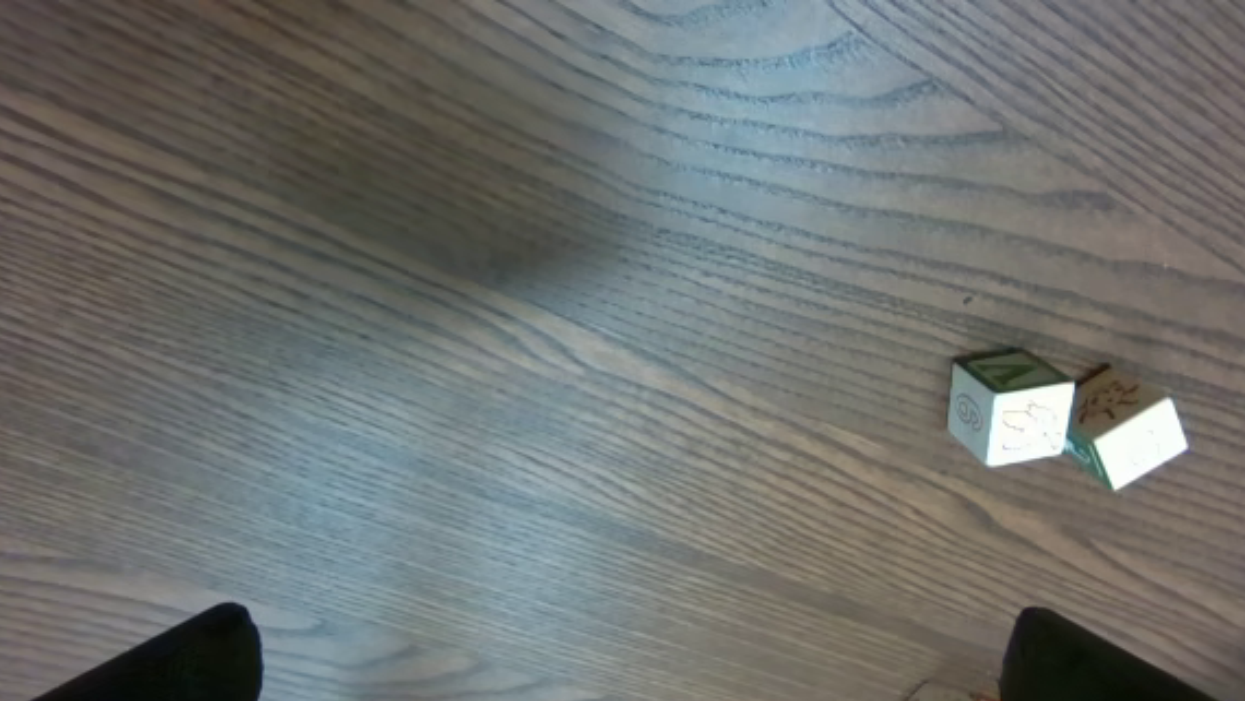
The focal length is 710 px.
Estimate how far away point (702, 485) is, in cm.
28.3
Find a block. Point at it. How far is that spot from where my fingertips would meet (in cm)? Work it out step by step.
Where the fingertips would meet: pixel (614, 645), depth ≈ 9.5 cm
Block: pixel (1008, 391), depth ≈ 24.6 cm
Ahead = object depth − fingertip depth = 24.6 − 9.5 = 15.1 cm
Right of the fingertips ≈ 13.5 cm
Down from the fingertips ≈ -3.5 cm
Distance = √(ahead² + right² + down²) = √(15.1² + 13.5² + (-3.5)²) = 20.6 cm
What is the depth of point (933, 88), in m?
0.226
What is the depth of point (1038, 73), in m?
0.227
